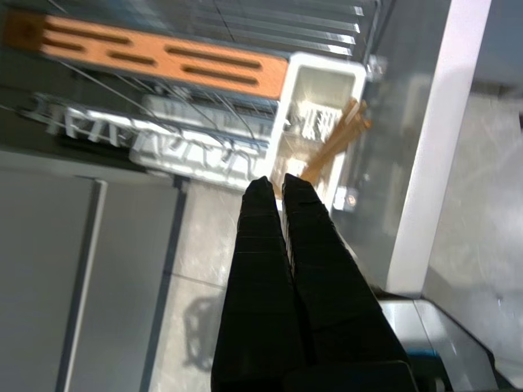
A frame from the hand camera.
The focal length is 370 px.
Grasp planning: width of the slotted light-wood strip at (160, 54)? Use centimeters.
I'd estimate 4.4 cm.
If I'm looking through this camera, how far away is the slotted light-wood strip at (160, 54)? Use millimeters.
It's 395 mm away.
